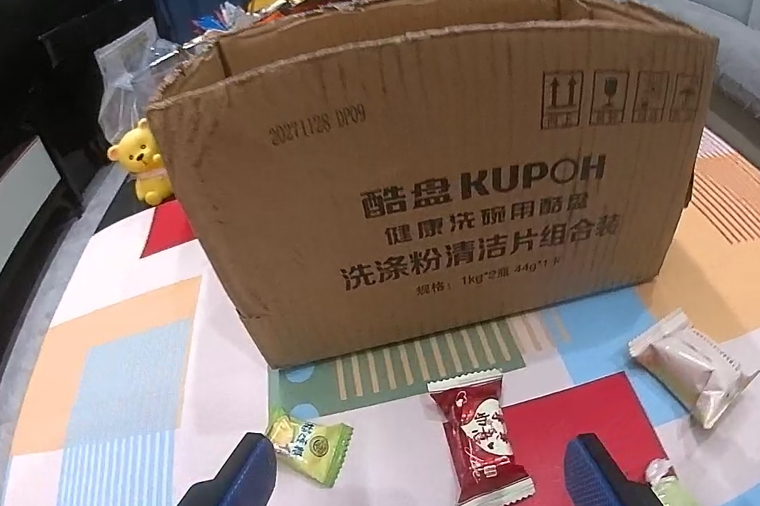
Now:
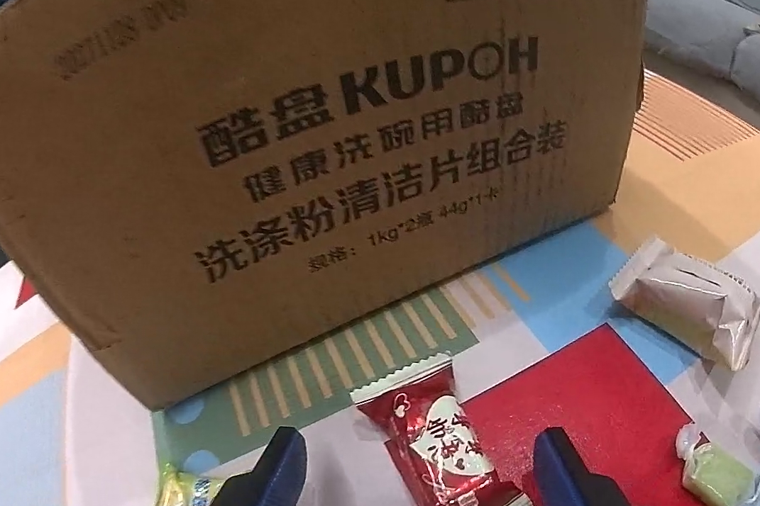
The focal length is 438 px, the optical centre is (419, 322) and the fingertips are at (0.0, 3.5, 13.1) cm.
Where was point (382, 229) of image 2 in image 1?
[472, 274]
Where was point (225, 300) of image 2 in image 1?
[352, 303]
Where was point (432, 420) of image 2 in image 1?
[479, 413]
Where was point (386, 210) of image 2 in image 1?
[477, 262]
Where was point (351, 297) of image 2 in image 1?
[440, 316]
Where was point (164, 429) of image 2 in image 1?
[278, 383]
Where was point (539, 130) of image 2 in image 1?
[598, 220]
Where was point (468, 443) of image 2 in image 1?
[499, 433]
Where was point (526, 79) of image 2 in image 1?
[593, 184]
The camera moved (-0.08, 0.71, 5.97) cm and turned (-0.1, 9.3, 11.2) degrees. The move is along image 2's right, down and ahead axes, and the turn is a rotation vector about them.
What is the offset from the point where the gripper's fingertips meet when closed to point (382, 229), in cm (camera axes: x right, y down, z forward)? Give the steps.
Same point in image 1: (472, 274)
Lens distortion: small
With the camera's turn undone = (472, 274) rotated by (0.1, -9.3, -11.2) degrees = (391, 271)
Shift in y = 271 - 229 = 42 px
Pixels from centre = 271 - 322 = -51 px
Depth = (focal length × move down - pixels from centre × move ahead) / shift = (438 × 0.71 - (-51) × 5.97) / 42 = (310.98 - (-304.47)) / 42 = 615.45 / 42 = 14.7 cm
Right of the camera = (x - centre x) × depth / focal length = (382 - 419) × 14.7 / 438 = -1.2 cm
Down from the camera = (y - centre y) × depth / focal length = (229 - 322) × 14.7 / 438 = -3.1 cm
Offset = (right, down, depth) - fingertips = (-1.2, -3.1, 14.7) - (0.0, 3.5, 13.1) = (-1.2, -6.6, 1.6) cm
If I closed now, would that point be between the fingertips? no
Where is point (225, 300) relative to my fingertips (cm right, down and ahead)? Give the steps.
Same point in image 1: (352, 303)
Lens distortion: too large to triangulate
Depth by eye ≈ 12.9 cm
Right of the camera ≈ -6.2 cm
Down from the camera ≈ -0.7 cm
Offset = (right, down, depth) - fingertips = (-6.2, -0.7, 12.9) - (0.0, 3.5, 13.1) = (-6.2, -4.2, -0.2) cm
If I closed now, would that point be between the fingertips? no
